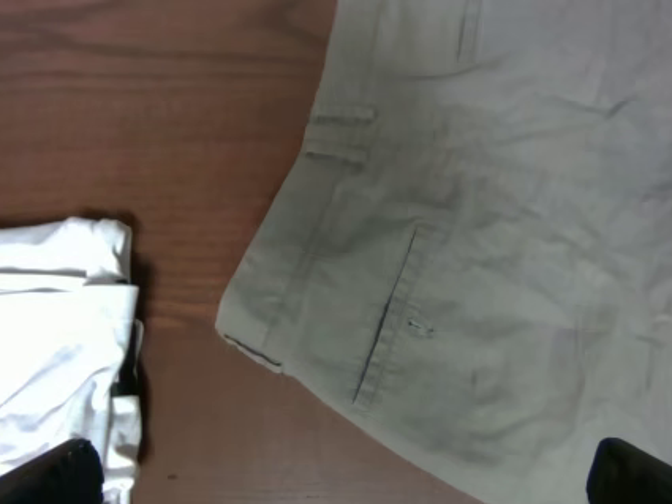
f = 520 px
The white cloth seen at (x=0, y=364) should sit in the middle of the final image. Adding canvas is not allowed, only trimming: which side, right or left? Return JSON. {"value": "right"}
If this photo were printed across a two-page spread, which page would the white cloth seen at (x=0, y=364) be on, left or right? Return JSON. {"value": "left"}
